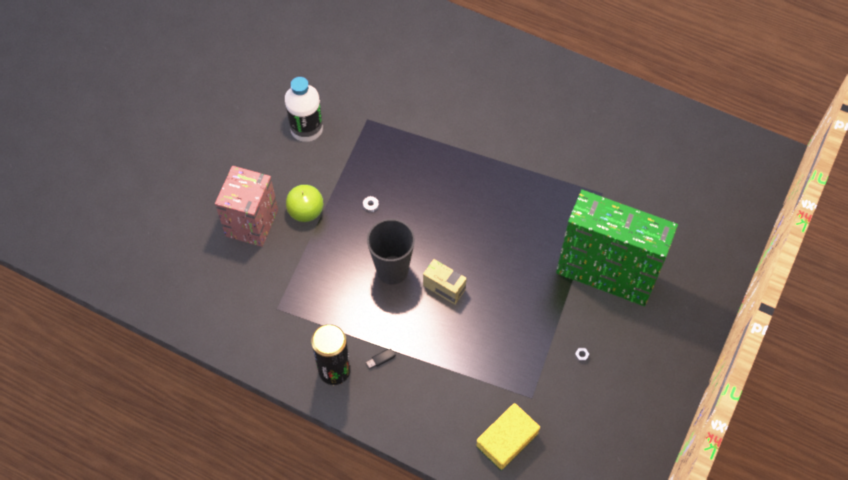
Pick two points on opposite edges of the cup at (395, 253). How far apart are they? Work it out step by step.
Physical size ≈ 10.7 cm
Edge pixels: (384, 220), (404, 279)
Size in the image = √((404 − 384)² + (279 − 220)²) = 62 px
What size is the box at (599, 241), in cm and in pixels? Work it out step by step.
Physical size ≈ 15.8 cm
Edge pixels: (566, 229), (661, 265)
Size in the image = √((661 − 566)² + (265 − 229)²) = 102 px
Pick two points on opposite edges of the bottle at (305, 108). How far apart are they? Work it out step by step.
Physical size ≈ 5.6 cm
Edge pixels: (287, 111), (319, 107)
Size in the image = √((319 − 287)² + (111 − 107)²) = 32 px
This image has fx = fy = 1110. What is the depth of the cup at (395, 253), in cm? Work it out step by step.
Distance from the camera = focal length × physical size / size in the image = 1110 × 10.7 / 62 = 191.6 cm
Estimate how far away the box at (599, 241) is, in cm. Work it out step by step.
Distance from the camera = focal length × physical size / size in the image = 1110 × 15.8 / 102 = 171.9 cm
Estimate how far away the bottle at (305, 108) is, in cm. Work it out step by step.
Distance from the camera = focal length × physical size / size in the image = 1110 × 5.6 / 32 = 194.2 cm
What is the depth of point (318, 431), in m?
2.663
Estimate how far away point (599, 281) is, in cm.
186.4
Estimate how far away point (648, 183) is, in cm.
198.8
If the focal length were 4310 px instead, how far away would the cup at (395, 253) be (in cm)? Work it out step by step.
Distance from the camera = focal length × physical size / size in the image = 4310 × 10.7 / 62 = 743.8 cm
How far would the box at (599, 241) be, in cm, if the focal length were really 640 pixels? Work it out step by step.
Distance from the camera = focal length × physical size / size in the image = 640 × 15.8 / 102 = 99.1 cm
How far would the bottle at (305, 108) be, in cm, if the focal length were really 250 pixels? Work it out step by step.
Distance from the camera = focal length × physical size / size in the image = 250 × 5.6 / 32 = 43.8 cm
